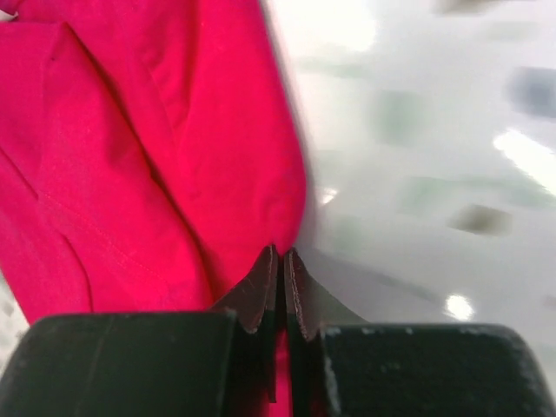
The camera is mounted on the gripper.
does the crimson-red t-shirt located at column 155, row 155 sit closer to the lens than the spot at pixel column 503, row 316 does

No

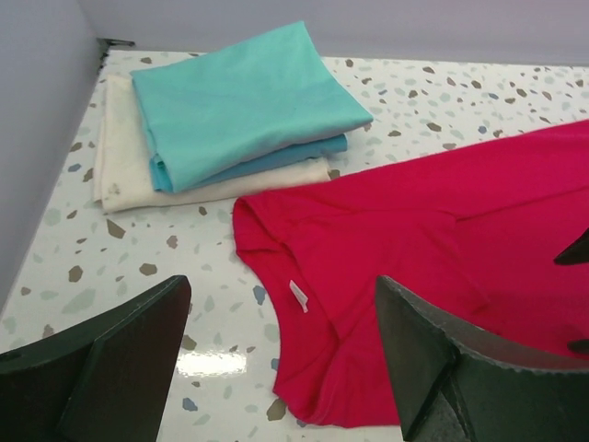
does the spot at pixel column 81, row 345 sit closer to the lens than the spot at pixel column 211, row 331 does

Yes

